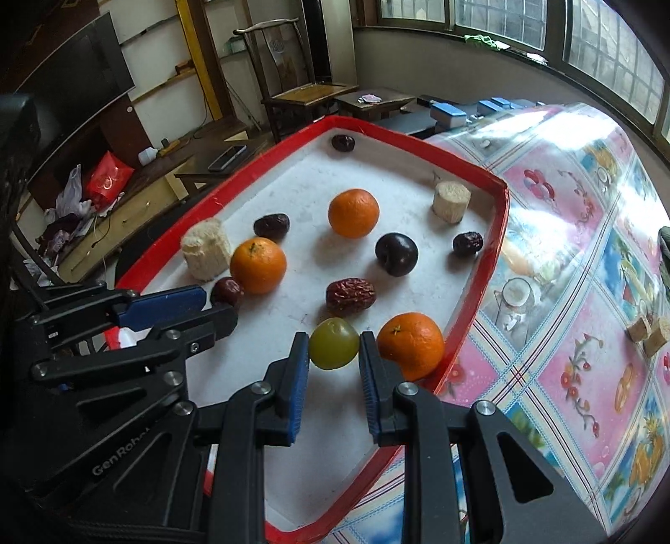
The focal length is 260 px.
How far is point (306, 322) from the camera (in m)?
0.154
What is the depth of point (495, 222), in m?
0.173
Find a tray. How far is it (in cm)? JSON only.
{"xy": [315, 480], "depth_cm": 10.4}
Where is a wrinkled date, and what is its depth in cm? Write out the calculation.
Position in the image: (352, 295)
Endpoints: (326, 301), (374, 289)
Span in the image = √((374 - 326)² + (301 - 289)²) = 49 px
Real span ≈ 2.8 cm
Distance = focal length · real span / span in the image = 260 · 2.8 / 49 = 14.9 cm
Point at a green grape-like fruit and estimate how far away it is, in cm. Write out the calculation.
Position in the image: (333, 340)
Endpoints: (314, 363), (351, 326)
Span in the image = √((351 - 314)² + (363 - 326)²) = 52 px
Real span ≈ 2.4 cm
Distance = focal length · real span / span in the image = 260 · 2.4 / 52 = 12.0 cm
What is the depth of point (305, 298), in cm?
16.2
